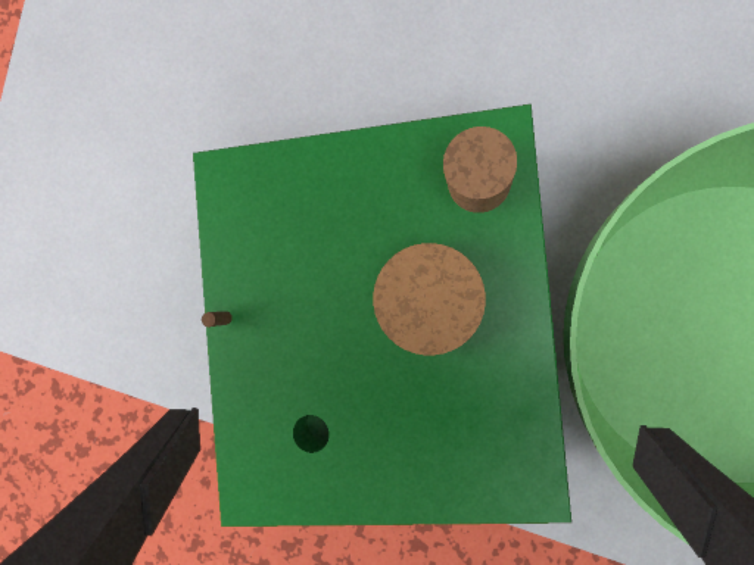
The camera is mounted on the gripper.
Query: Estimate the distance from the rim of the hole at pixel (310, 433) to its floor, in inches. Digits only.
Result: 0.6
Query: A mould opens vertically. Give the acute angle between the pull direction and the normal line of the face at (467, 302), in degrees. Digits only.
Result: 0
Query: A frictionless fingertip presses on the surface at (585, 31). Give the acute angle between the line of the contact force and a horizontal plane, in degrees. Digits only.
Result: 90
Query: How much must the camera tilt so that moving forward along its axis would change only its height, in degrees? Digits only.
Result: 11
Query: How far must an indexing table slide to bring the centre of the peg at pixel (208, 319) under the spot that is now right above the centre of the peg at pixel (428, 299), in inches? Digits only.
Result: 2.7
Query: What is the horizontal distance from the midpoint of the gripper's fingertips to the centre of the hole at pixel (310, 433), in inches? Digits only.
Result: 1.7
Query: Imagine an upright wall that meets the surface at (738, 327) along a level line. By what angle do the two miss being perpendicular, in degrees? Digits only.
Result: 0
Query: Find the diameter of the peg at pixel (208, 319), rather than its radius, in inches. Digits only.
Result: 0.2
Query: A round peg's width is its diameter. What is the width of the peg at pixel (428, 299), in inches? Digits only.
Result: 1.3
